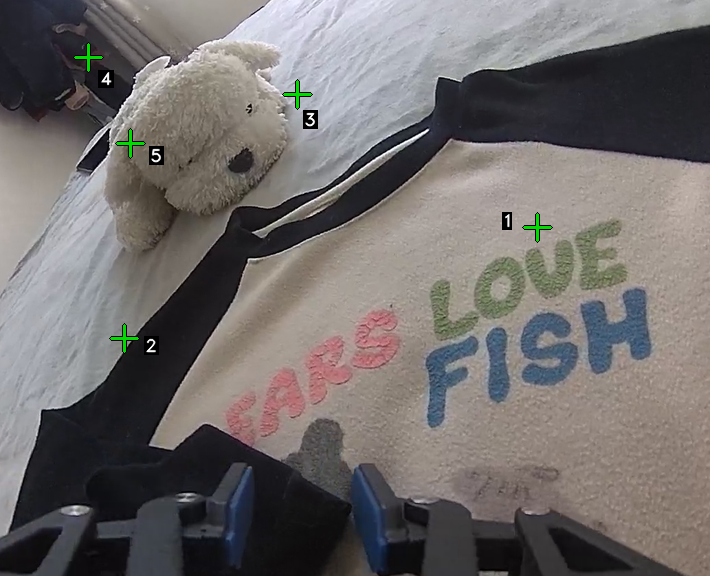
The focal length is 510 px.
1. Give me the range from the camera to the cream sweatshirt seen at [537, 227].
Depth: 7.3 inches.
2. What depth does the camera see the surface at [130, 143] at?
14.5 inches or so.
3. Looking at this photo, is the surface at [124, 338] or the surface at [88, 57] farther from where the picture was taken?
The surface at [88, 57], it's more distant.
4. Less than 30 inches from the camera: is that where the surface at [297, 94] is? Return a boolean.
true
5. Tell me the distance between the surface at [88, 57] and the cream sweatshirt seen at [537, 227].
approx 98.1 inches
